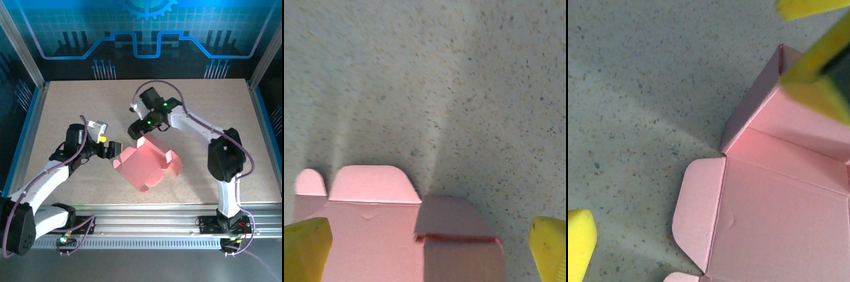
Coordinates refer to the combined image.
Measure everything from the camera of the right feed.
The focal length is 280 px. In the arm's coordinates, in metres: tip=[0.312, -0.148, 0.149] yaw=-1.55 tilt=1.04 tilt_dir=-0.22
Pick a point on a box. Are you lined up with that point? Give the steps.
Box: pixel (779, 217)
Going straight down, the gripper lands at: (657, 257)
Offset right in the image ≈ 0.108 m
Offset up in the image ≈ 0.038 m
Image right, in the arm's axes = (cos(yaw), sin(yaw)) = (cos(-1.55), sin(-1.55)) = (0.021, -1.000)
Image up, in the arm's axes = (-sin(yaw), cos(yaw)) = (1.000, 0.021)
Move = offset right · image right + offset up · image up = 0.108 · (0.021, -1.000) + 0.038 · (1.000, 0.021) = (0.040, -0.107) m
Target = tip + move = (0.312, -0.148) + (0.040, -0.107) = (0.352, -0.255) m
Length of the move = √(0.040² + (-0.107)²) = 0.114 m
Lined up (within 0.02 m)? 0.114 ≥ 0.02, so no
